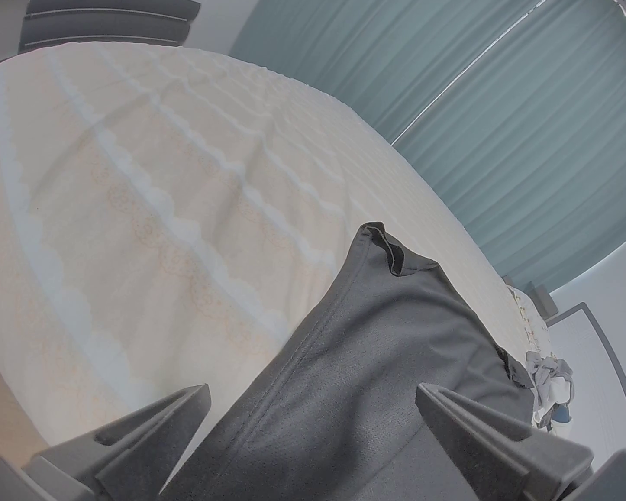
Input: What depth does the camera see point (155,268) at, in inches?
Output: 4.1
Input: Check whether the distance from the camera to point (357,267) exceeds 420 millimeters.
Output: Nope.
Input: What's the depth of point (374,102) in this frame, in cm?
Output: 139.3
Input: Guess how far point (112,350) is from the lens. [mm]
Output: 70
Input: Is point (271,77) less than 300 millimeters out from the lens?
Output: Nope.
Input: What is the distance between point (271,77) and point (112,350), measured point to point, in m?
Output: 0.706
